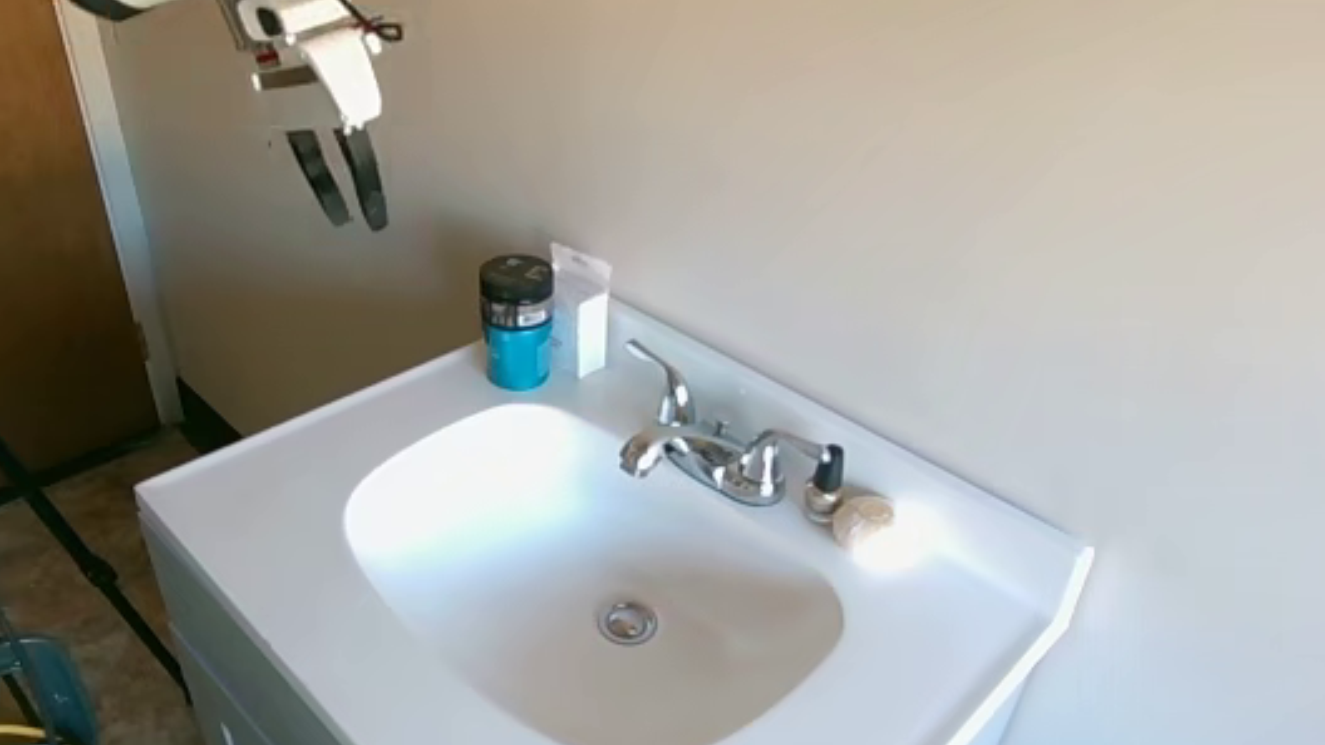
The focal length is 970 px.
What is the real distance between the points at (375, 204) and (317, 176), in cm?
9.4
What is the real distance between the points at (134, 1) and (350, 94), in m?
0.170
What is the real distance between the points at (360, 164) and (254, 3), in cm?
15.2
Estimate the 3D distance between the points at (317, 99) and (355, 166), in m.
0.067
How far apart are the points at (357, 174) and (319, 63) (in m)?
0.108
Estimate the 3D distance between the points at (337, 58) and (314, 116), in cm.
6.7
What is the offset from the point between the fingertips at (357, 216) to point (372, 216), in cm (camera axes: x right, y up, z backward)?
2.4, -0.8, 4.0
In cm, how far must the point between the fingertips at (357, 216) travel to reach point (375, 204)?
5.1
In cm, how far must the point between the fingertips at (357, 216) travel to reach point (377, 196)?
5.4
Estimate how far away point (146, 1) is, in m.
0.745
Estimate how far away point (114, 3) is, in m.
0.736
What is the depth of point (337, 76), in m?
0.804
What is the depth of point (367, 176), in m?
0.883
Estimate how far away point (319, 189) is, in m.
0.953
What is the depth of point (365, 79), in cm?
81.8
